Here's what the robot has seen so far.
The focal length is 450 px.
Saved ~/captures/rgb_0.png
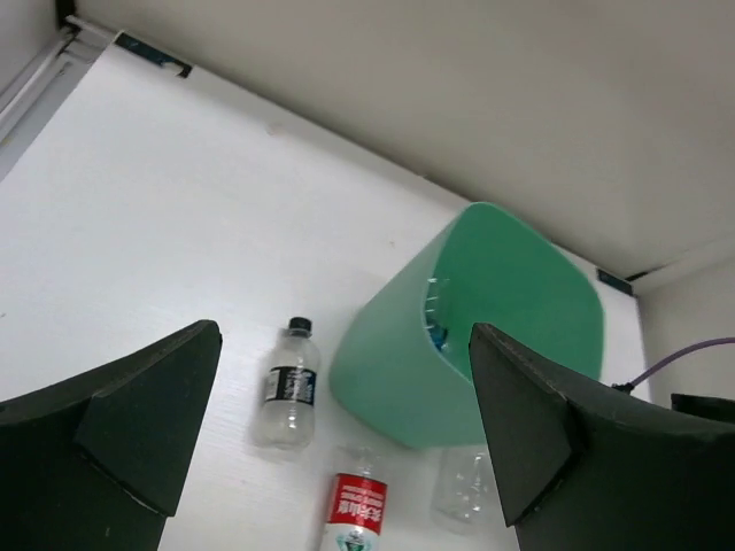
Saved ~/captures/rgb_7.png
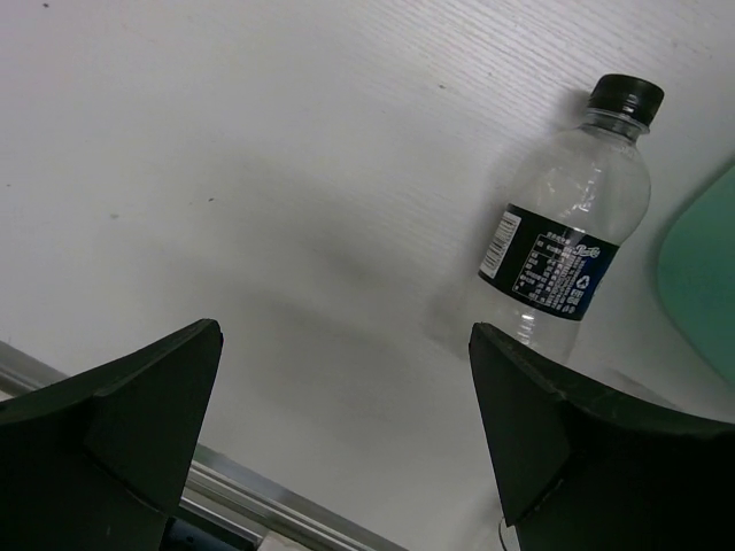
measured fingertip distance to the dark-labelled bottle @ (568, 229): 123 mm
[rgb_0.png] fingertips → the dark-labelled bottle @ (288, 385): 388 mm
